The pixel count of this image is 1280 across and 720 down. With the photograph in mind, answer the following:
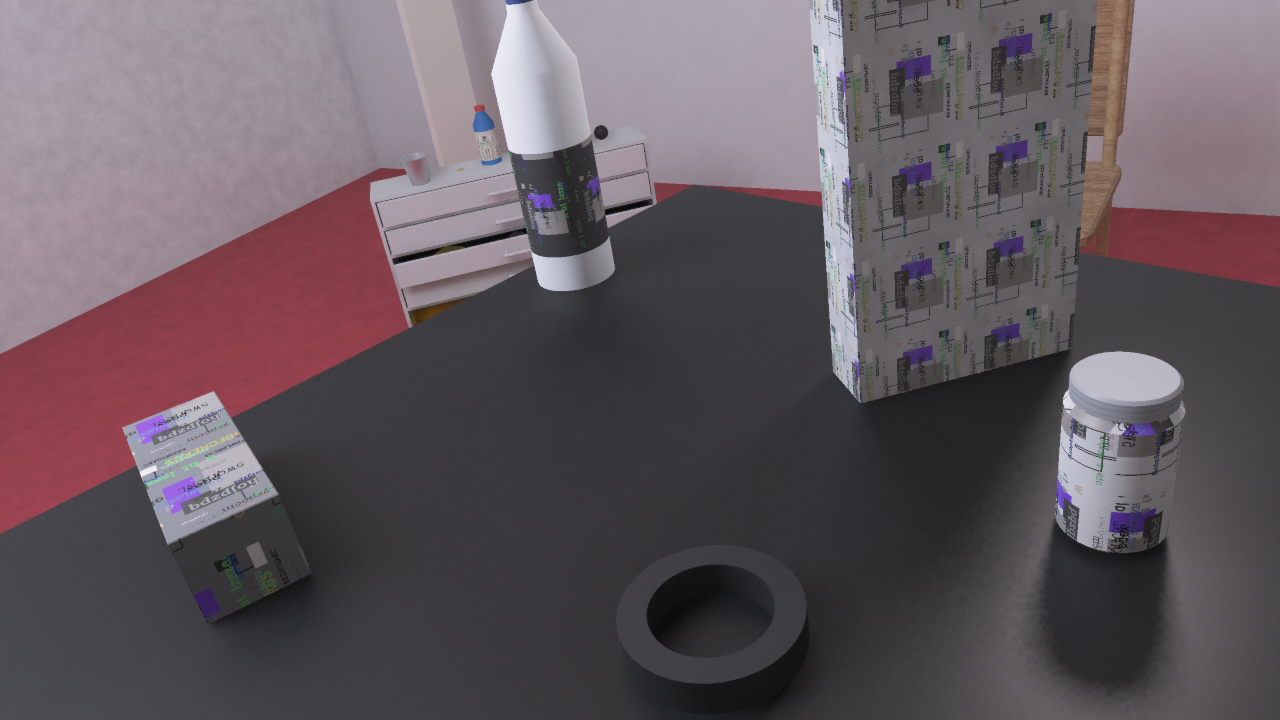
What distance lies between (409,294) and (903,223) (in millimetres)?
2329

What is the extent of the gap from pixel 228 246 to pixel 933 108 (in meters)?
3.810

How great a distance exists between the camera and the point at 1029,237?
0.736 meters

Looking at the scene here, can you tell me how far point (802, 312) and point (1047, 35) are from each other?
33.8 cm

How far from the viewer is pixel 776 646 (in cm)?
53.3

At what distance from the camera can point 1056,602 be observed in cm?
56.2

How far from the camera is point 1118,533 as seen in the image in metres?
0.573

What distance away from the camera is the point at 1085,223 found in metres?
1.839

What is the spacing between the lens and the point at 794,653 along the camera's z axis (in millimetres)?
537

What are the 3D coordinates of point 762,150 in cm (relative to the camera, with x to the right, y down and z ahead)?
(44.7, -76.5, 351.7)

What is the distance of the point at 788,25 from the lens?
323.3 centimetres

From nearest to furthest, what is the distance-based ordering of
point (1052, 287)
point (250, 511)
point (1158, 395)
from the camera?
1. point (1158, 395)
2. point (250, 511)
3. point (1052, 287)

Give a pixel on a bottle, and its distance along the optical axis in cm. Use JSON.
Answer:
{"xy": [551, 151], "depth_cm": 97.4}

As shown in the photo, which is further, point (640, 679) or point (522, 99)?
point (522, 99)

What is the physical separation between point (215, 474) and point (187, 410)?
0.395 feet

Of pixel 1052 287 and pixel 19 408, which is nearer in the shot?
pixel 1052 287

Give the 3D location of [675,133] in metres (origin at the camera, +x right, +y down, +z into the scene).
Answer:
(0.135, -0.865, 3.676)

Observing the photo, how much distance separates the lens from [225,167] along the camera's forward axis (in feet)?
12.960
